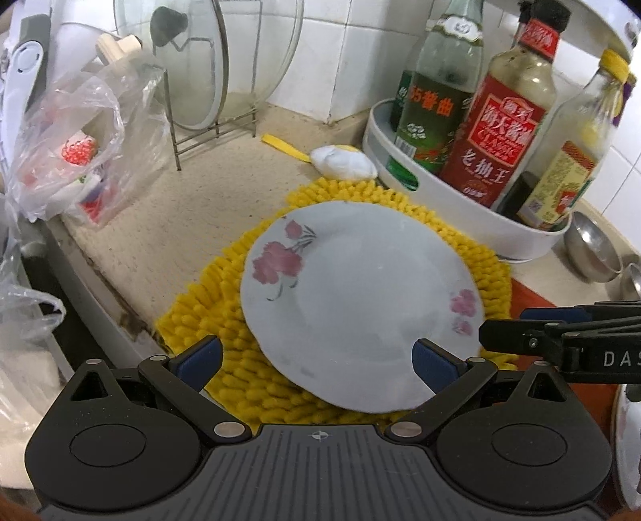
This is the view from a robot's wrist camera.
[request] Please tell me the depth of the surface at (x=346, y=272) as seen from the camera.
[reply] About 220 mm
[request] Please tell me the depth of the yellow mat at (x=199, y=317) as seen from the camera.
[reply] About 179 mm
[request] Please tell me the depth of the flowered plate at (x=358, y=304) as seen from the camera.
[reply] About 204 mm
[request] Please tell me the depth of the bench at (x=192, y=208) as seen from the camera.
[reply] About 272 mm
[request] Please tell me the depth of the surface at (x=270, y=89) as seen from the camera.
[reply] About 334 mm
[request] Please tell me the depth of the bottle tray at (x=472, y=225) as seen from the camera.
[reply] About 251 mm
